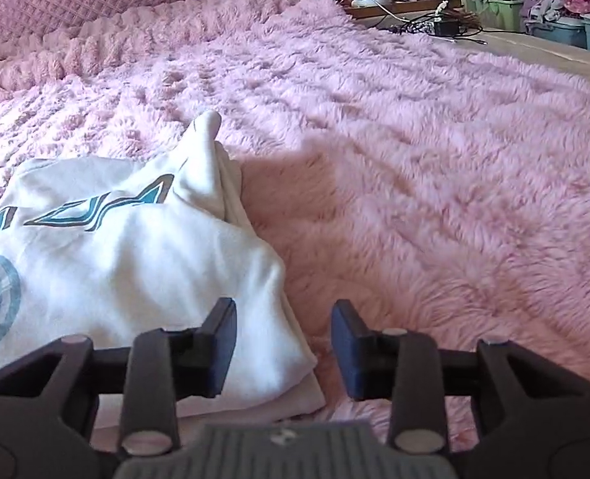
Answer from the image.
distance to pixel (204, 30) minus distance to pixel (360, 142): 1.010 m
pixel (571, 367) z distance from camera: 0.178 m
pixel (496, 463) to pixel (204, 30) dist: 1.615 m
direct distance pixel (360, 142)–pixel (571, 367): 0.311 m
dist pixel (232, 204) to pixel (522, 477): 0.282 m
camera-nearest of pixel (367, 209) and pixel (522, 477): pixel (522, 477)
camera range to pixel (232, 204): 0.317 m
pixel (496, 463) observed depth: 0.055 m
